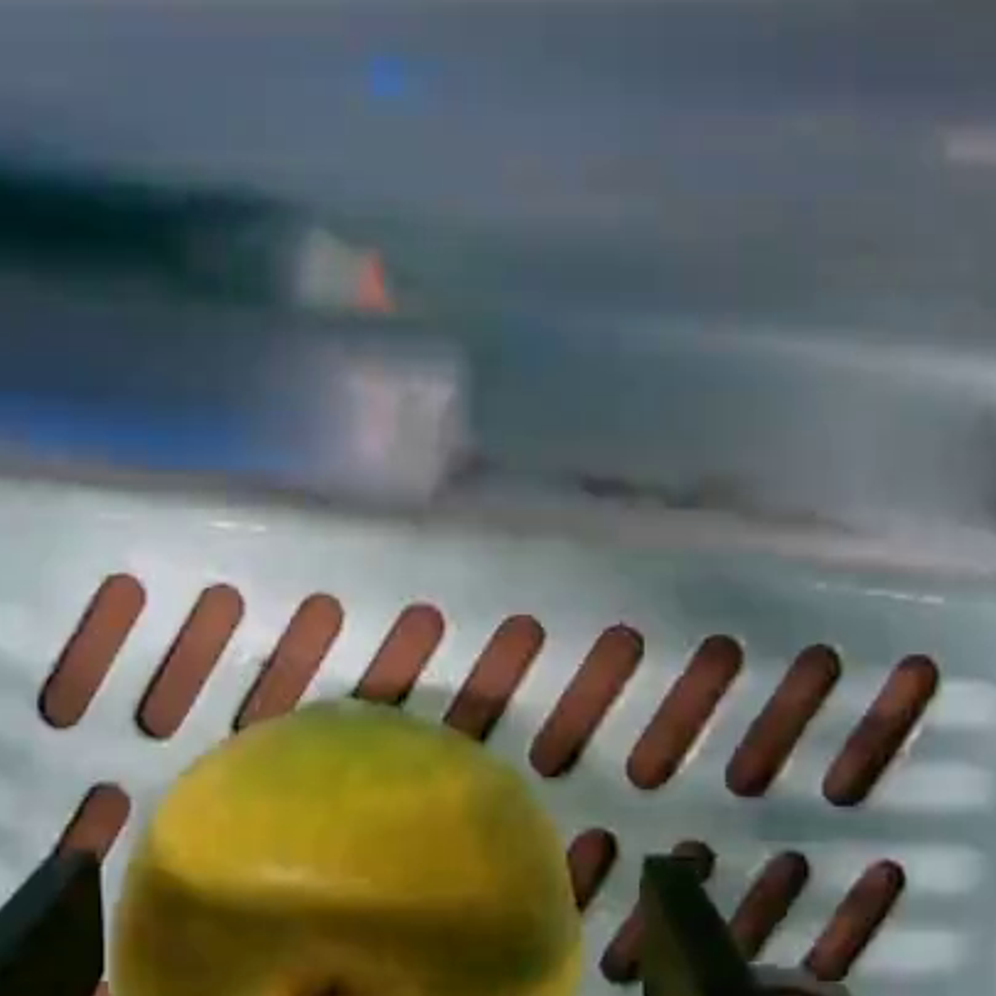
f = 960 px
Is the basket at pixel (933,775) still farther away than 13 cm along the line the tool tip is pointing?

no

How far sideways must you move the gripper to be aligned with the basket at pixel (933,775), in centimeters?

right by 11.9 cm

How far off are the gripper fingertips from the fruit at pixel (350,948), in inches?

0.7 in

